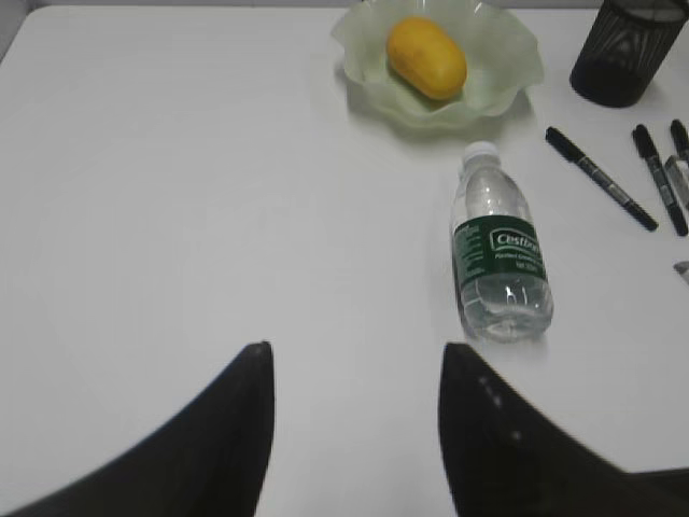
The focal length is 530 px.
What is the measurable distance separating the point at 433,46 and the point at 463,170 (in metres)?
0.149

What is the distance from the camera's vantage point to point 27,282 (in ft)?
1.280

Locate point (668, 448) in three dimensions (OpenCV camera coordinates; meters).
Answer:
(0.206, 0.133, 0.340)

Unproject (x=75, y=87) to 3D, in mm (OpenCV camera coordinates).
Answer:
(-267, -152, 533)

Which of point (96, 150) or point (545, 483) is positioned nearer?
point (545, 483)

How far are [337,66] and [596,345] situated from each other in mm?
384

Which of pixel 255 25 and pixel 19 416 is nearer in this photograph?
pixel 19 416

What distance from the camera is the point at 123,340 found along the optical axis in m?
0.365

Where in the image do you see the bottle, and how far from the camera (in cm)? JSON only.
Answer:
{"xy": [500, 260], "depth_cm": 36.4}

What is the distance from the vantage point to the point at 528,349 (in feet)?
1.242

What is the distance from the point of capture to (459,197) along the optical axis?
16.60 inches

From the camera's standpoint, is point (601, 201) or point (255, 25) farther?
point (255, 25)

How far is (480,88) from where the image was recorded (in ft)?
1.856

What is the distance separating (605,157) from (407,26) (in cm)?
23.7

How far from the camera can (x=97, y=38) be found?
59.0cm

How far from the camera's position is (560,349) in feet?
1.247

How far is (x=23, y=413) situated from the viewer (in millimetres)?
332

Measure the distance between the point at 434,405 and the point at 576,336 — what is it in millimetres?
122
